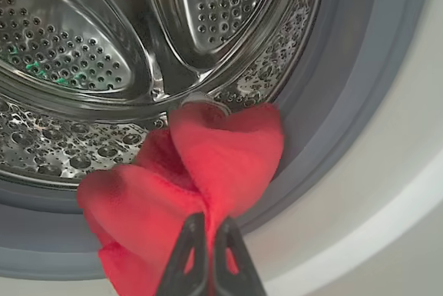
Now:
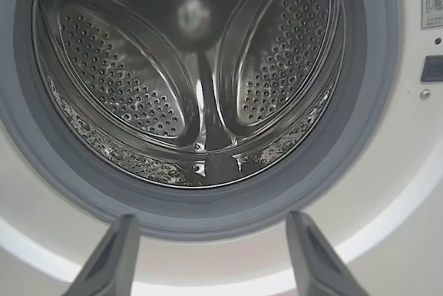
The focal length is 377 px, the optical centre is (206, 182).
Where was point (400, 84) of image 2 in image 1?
out of view
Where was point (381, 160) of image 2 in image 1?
[415, 109]
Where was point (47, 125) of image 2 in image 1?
out of view
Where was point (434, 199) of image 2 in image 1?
out of view
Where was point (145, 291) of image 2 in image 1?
out of view
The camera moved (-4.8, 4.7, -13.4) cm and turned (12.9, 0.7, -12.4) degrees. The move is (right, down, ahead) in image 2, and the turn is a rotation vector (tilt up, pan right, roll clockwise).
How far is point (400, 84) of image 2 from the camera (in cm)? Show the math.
Same point in image 1: out of view, so can't triangulate
Depth ≈ 28.8 cm
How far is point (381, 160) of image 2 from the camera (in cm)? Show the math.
Same point in image 1: (415, 109)
Lens distortion: small
With the camera's turn undone = (415, 109) rotated by (-12.9, -0.7, 12.4) degrees = (410, 240)
Parallax in y = 240 - 160 = 80 px
Pixels from centre = 240 - 182 = 58 px
Depth = (focal length · move down - pixels from centre · move ahead) / parallax = (377 · 4.7 - 58 · (-13.4)) / 80 = (1771.9 - (-777.2)) / 80 = 2549.1 / 80 = 31.9 cm
